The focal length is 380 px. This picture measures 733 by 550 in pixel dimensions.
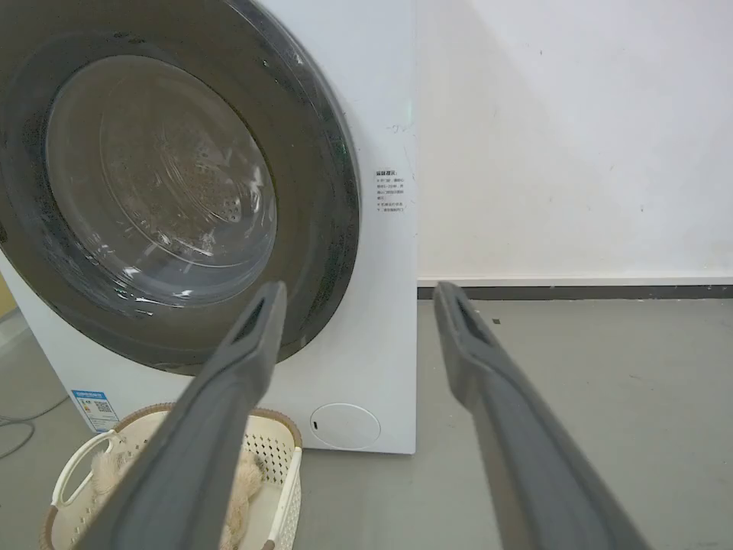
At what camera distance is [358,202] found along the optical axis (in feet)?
1.227

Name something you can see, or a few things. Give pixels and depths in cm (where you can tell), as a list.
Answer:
- white washing machine (385,252): 44.7 cm
- white perforated laundry basket (282,458)

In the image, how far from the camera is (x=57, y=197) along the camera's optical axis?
46.6 cm

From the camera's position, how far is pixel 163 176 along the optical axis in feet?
1.559

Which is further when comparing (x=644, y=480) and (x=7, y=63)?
(x=644, y=480)

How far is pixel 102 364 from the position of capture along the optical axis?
0.589 m

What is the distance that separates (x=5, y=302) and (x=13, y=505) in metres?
0.677

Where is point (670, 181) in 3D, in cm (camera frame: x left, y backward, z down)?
(-70.2, -86.4, -21.6)

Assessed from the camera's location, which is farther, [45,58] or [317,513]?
[317,513]

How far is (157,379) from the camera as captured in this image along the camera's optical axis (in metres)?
0.591

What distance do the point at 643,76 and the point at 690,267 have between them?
1.678 feet

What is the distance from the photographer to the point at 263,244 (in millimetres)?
495

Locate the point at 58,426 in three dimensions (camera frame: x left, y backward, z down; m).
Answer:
(0.652, -0.745, 0.322)

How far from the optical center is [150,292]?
525 mm

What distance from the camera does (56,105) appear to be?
0.408m

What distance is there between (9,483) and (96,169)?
24.60 inches

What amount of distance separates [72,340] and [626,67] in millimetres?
1152

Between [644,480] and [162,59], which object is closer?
[162,59]
